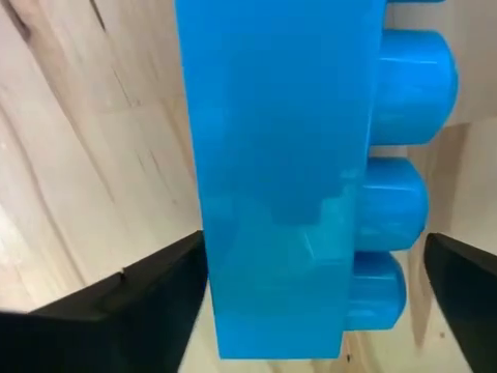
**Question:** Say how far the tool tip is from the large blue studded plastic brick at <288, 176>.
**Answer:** I estimate 42 mm.

